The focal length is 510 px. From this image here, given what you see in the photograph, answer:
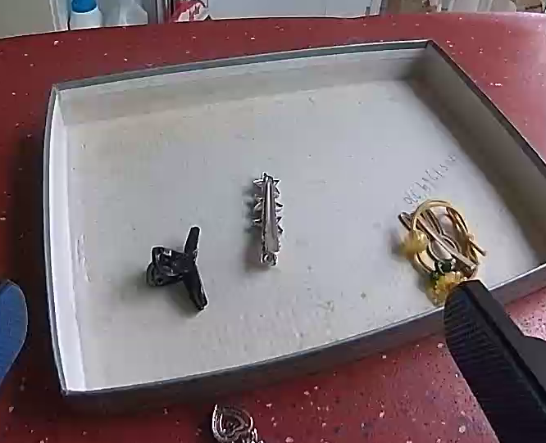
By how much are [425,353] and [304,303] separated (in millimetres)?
69

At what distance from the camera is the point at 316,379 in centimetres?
23.8

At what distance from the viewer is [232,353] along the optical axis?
0.789 ft

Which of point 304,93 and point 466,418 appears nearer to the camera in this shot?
point 466,418

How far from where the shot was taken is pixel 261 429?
8.66 inches

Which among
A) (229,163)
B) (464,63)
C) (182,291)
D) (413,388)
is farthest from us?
(464,63)

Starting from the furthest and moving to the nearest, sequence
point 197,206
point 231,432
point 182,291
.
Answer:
point 197,206 → point 182,291 → point 231,432

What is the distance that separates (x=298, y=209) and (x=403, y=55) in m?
0.171

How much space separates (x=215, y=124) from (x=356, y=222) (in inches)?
4.73

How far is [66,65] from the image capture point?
1.249 ft

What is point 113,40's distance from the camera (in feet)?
1.337

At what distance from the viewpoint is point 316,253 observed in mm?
280

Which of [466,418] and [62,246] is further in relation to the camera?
[62,246]

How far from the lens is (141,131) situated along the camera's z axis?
13.06 inches

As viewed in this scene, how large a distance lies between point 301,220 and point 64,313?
142mm

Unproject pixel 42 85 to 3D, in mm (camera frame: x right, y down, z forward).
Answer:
(-183, -104, 361)

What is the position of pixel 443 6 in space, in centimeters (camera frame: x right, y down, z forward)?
(57.0, -67.8, 147.3)

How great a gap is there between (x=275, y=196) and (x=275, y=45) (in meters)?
0.188

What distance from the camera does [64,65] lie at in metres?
0.380

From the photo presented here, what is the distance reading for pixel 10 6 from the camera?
0.845 meters

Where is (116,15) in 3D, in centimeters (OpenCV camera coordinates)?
(-36.2, -47.1, 106.3)

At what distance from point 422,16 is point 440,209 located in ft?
0.874

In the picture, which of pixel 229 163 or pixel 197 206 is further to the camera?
pixel 229 163
